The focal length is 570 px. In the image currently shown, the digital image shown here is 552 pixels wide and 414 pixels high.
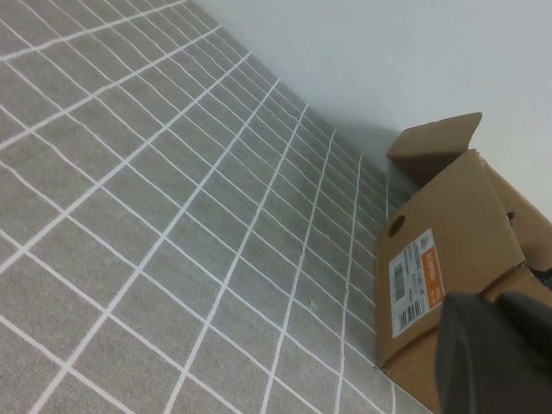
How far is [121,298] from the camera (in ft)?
0.946

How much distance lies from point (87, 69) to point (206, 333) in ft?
0.750

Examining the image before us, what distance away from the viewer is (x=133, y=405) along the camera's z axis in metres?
0.249

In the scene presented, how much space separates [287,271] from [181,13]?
38.0 cm

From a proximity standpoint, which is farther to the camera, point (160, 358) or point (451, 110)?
point (451, 110)

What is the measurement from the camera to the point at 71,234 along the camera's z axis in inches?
11.65

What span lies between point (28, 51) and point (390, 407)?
1.126 ft

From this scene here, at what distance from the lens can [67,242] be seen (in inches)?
11.43

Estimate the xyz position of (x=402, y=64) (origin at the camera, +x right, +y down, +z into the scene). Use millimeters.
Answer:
(158, -179, 722)

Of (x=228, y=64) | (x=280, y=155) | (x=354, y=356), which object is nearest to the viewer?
(x=354, y=356)

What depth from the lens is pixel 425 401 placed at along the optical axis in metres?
0.414

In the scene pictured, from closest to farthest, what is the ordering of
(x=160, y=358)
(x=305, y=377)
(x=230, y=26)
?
(x=160, y=358), (x=305, y=377), (x=230, y=26)

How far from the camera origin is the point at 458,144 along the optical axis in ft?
1.877

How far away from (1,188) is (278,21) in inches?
20.13

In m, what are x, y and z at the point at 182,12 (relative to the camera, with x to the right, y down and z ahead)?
(-0.108, -0.225, 0.665)

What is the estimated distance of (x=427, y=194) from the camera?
1.801 ft

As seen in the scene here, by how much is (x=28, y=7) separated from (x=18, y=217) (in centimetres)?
22.4

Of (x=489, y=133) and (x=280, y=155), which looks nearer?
(x=280, y=155)

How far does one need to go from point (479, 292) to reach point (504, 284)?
0.63 inches

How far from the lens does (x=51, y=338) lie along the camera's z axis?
24.4cm

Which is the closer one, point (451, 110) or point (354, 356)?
point (354, 356)

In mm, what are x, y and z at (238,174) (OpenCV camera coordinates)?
(-31, -27, 473)

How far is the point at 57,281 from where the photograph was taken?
26.8 centimetres
